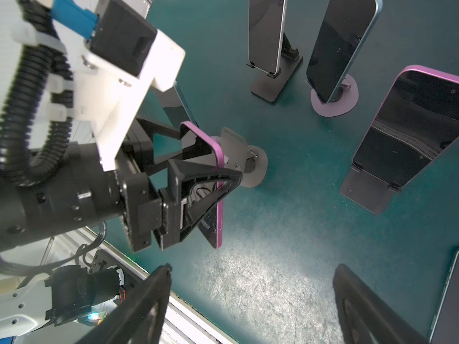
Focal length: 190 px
Prompt: Imagine arms parked at each side of the frame. Which arm, right or left, would need to stretch less to reach the dark rectangular stand near <365, 189>?
Response: right

Prompt: To close the sideways distance to the purple-edged phone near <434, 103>, should the arm shift right or left as seen by the wrist camera?
Response: right

